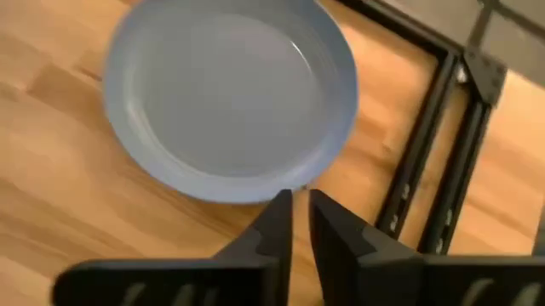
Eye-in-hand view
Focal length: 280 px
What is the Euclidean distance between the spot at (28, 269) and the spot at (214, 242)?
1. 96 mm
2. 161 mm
2
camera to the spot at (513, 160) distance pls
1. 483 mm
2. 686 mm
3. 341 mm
3
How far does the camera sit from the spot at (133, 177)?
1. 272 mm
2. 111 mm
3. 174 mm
1
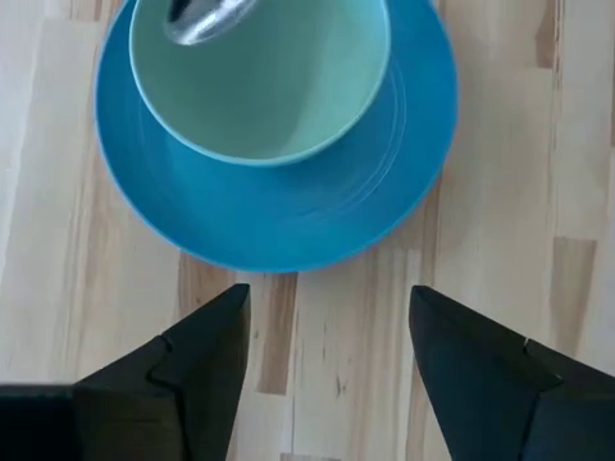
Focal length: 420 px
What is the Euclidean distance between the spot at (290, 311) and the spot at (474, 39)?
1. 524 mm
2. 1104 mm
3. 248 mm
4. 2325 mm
3
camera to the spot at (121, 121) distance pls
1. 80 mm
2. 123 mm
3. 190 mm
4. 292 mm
4
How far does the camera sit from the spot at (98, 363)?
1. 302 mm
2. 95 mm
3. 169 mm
1
